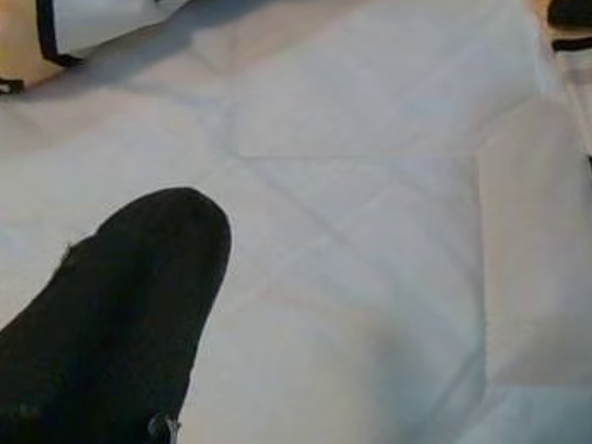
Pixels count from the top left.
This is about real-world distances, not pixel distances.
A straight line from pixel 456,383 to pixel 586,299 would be 2.4 inches long.
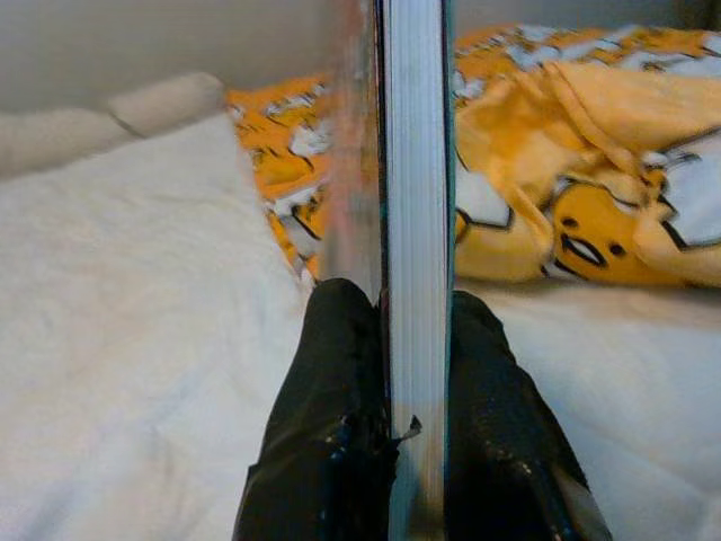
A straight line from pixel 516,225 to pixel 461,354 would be 12.6 inches long.
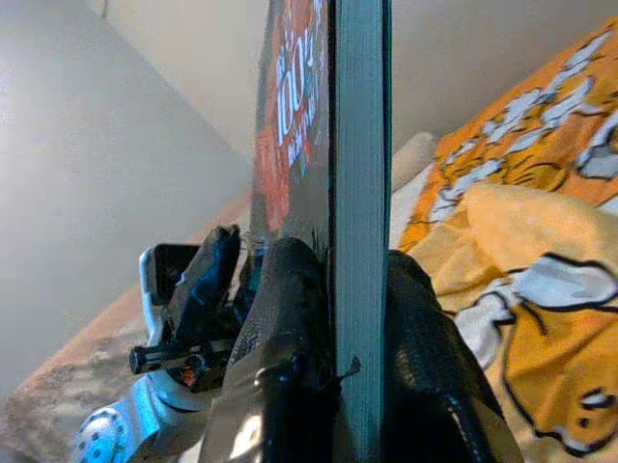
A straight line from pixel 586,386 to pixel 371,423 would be 11.6 inches long.
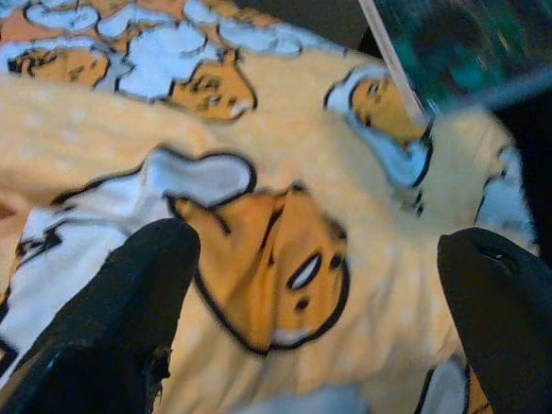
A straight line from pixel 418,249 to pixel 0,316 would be 10.8 inches long.
